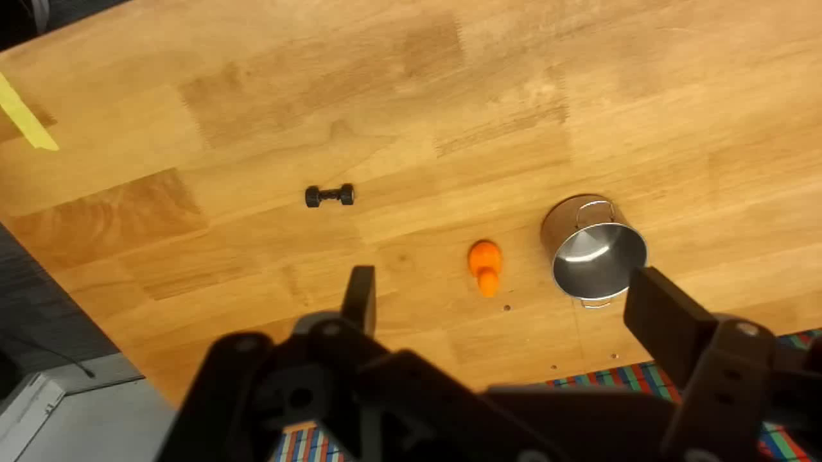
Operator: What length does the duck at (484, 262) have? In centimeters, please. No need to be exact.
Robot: 6cm
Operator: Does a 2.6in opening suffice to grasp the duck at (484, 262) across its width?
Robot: yes
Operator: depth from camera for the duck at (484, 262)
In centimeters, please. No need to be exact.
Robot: 52cm
